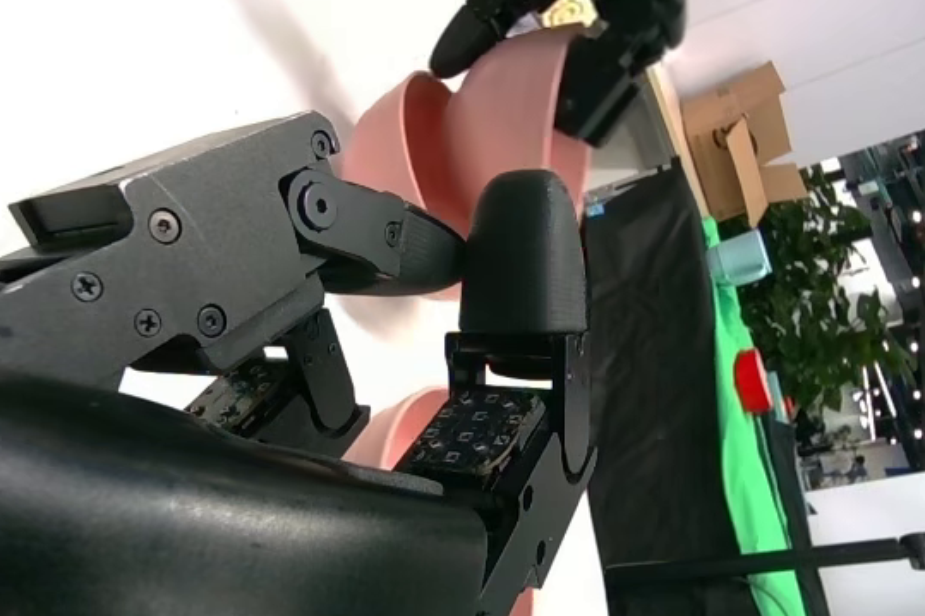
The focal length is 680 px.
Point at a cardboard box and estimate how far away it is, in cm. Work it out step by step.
Pixel: (733, 124)
Edges: (727, 83), (762, 216)
Size in pixels = √((762 − 727)² + (216 − 83)²) = 138 px
Real size ≈ 44.3 cm
Distance = focal length × real size / size in pixels = 680 × 44.3 / 138 = 218.3 cm
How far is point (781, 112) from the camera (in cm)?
216.8
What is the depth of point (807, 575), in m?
1.134
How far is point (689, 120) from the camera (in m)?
2.161
